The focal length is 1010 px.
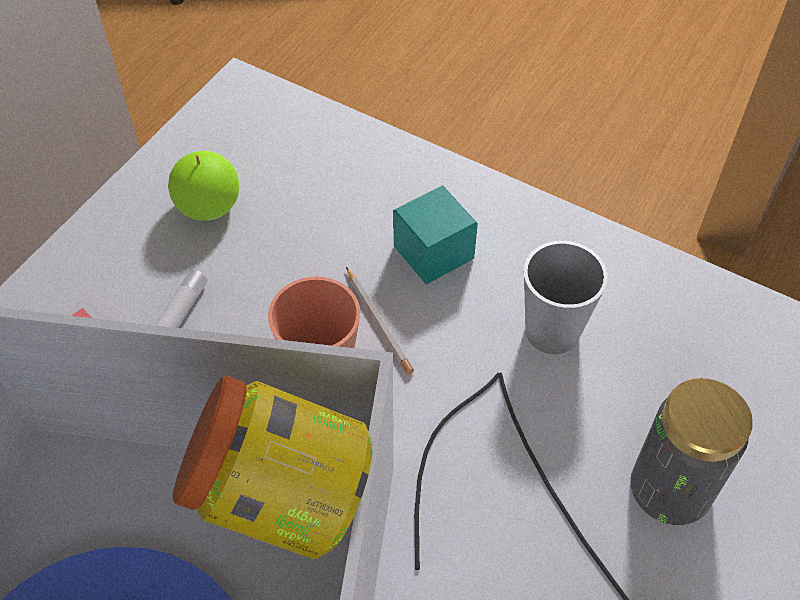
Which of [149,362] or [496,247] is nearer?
[149,362]

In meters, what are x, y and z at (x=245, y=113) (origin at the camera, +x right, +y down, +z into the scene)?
(-0.156, -0.188, 1.023)

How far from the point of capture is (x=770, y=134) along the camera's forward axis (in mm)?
1491

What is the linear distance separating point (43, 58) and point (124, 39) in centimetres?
94.5

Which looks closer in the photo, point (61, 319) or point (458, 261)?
point (61, 319)

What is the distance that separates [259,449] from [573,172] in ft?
4.412

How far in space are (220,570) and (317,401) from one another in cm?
15.2

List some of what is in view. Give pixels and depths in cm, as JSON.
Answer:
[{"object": "jar", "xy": [275, 467], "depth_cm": 56.6}, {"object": "cup", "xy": [561, 284], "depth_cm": 85.6}]

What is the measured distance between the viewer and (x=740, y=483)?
0.790 metres

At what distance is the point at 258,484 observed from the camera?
564mm

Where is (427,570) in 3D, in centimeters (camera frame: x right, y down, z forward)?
(2.0, 20.0, 75.0)

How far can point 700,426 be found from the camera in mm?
682

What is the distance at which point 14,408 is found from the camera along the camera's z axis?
2.558 ft

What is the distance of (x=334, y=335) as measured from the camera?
2.779 feet

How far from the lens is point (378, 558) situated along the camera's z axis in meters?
0.739

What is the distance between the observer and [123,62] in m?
1.977

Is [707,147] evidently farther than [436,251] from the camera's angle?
Yes

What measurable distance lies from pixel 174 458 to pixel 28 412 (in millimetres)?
118
